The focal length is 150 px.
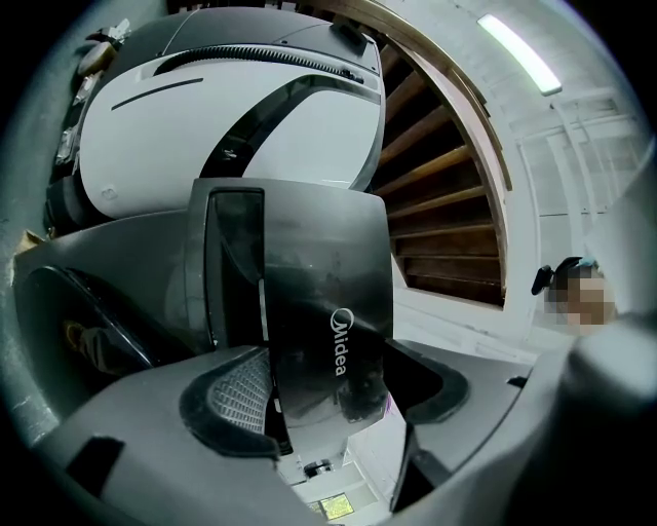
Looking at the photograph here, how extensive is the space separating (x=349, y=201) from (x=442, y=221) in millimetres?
1425

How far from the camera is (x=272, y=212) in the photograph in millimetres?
84

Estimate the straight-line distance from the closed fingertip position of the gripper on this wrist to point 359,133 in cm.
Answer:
42.4

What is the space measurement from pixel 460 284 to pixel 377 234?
6.015 ft

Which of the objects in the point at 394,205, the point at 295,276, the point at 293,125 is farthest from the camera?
the point at 394,205

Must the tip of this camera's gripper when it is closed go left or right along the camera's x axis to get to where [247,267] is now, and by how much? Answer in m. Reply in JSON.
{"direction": "left", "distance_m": 0.052}

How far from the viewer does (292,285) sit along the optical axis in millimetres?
83

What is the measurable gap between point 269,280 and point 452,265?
5.725 ft

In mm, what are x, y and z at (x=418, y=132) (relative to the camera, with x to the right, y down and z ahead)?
(645, -932, 790)

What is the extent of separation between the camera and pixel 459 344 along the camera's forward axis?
1.220 metres

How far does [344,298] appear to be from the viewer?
9.2 cm

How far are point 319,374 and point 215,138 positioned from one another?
39.1 cm

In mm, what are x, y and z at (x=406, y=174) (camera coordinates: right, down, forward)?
(645, -736, 1065)

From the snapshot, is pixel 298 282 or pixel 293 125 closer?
pixel 298 282

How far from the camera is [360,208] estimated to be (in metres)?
0.101

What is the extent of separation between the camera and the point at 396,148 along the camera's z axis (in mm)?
1011

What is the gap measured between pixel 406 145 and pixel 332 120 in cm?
110.5

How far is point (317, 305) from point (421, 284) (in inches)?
83.17

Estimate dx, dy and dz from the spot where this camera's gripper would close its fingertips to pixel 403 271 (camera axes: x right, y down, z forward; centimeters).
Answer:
(99.9, 2.9, 176.9)

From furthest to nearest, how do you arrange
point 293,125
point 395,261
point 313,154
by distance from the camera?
1. point 395,261
2. point 313,154
3. point 293,125

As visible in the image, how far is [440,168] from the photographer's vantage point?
2.907 ft

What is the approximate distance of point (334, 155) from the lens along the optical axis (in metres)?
0.316

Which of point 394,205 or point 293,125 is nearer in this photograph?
point 293,125

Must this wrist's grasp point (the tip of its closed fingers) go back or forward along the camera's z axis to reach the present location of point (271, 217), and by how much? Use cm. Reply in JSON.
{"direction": "back", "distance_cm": 2.6}

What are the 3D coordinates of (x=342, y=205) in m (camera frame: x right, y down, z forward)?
(0.011, -0.039, 0.097)

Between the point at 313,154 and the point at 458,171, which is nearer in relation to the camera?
the point at 313,154

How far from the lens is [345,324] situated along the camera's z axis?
9.0 centimetres
